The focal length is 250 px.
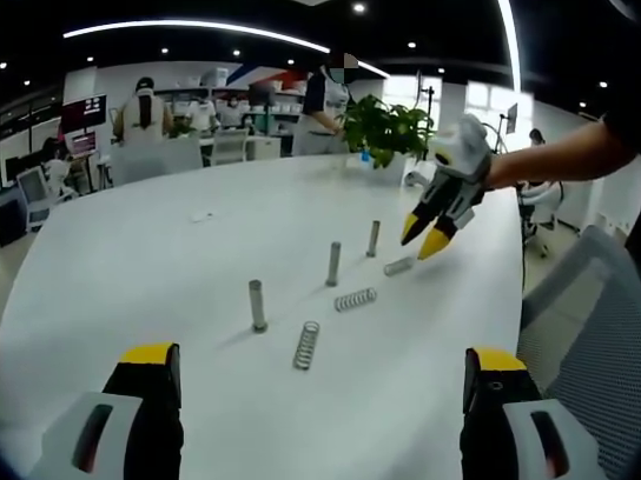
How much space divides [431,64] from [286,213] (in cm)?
527.3

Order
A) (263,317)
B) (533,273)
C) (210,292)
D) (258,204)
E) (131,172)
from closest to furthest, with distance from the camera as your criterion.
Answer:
(263,317) < (210,292) < (258,204) < (131,172) < (533,273)

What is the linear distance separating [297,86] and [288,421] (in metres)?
5.795

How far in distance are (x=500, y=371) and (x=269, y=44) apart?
18.996 ft

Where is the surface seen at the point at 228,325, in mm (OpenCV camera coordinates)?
(-97, 89, 237)

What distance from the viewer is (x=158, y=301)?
25.1 cm

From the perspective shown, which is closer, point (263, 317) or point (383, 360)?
point (383, 360)

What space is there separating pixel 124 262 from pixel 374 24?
15.571 ft

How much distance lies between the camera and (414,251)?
0.412 metres

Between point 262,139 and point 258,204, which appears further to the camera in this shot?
point 262,139

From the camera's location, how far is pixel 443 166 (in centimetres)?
29.8

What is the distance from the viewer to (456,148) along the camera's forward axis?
251 mm

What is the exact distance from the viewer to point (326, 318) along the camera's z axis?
26.0cm

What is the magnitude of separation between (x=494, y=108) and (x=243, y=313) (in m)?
5.510

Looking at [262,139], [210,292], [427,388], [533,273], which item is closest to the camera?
[427,388]

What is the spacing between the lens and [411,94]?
4649 mm

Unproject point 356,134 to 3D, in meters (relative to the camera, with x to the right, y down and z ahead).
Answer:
(0.133, -0.397, 0.874)

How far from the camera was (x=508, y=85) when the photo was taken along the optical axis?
310.2cm

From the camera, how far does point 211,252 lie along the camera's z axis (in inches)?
14.55

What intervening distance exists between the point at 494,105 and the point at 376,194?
4979mm

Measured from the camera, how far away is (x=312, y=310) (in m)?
0.271

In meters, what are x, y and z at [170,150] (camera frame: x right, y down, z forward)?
(-0.739, -0.433, 1.002)

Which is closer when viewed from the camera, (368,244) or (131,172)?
(368,244)
